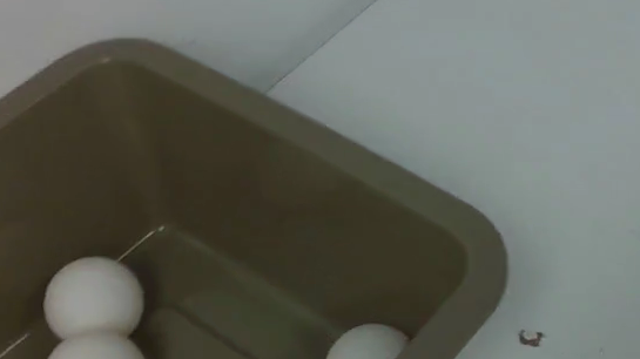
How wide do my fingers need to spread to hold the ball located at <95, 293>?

About 4.0 centimeters

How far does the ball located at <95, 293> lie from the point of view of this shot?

About 44.6 centimeters

